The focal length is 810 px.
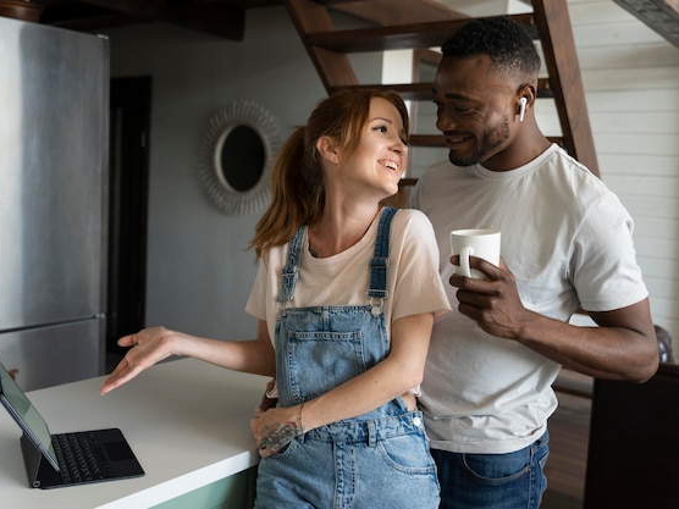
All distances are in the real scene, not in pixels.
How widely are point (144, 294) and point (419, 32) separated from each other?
11.7 ft

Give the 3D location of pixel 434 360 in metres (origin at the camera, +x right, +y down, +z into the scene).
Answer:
(0.20, 0.22, 1.69)

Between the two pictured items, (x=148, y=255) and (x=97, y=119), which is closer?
(x=97, y=119)

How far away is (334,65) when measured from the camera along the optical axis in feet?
11.2

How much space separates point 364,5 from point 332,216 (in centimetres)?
286

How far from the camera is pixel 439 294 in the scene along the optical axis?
1.47 meters

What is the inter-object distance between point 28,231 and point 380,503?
2657 millimetres

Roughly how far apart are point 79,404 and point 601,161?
4327 millimetres

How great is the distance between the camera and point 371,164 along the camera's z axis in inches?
61.4

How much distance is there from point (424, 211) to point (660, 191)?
3782 millimetres

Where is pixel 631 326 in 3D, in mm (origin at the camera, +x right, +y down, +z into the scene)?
(569, 140, 1587)

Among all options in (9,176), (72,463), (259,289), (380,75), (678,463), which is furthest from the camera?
(380,75)

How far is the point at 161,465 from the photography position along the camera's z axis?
4.84 ft

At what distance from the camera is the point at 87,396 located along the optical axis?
186 cm

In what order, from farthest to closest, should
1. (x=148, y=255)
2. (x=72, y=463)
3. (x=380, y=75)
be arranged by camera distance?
(x=148, y=255) > (x=380, y=75) > (x=72, y=463)

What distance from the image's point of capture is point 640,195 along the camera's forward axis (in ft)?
17.1

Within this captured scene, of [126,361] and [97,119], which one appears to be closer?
[126,361]

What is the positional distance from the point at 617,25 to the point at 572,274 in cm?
410

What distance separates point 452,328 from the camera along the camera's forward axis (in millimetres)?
1686

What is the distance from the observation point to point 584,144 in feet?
9.73

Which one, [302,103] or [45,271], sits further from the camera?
[302,103]

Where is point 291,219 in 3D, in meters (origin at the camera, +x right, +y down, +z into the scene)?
(-0.10, -0.07, 1.68)

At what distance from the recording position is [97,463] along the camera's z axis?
4.72ft
